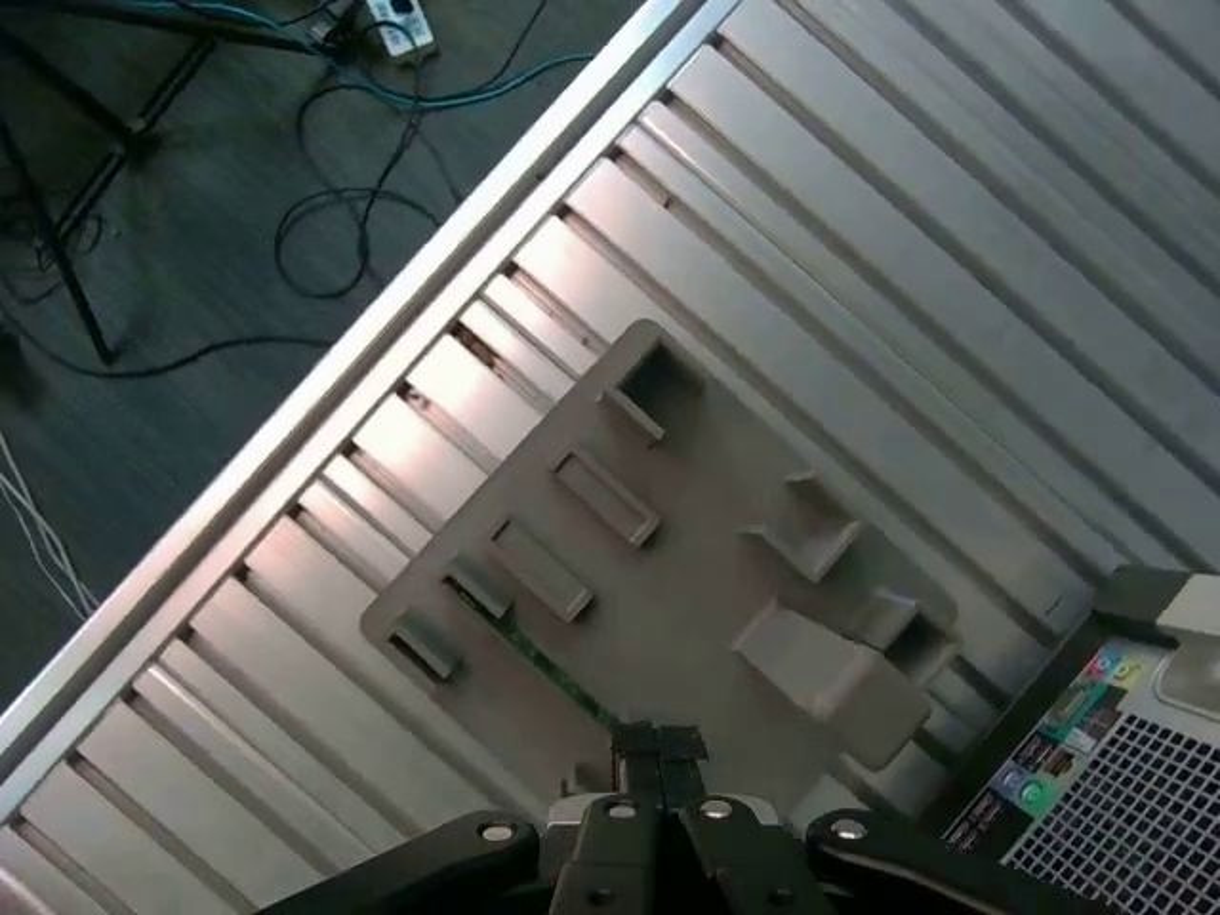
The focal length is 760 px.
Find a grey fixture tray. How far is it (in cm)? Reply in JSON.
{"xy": [654, 563], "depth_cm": 36.5}
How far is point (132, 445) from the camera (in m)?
1.188
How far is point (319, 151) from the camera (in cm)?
121.0
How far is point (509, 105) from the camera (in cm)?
122.3
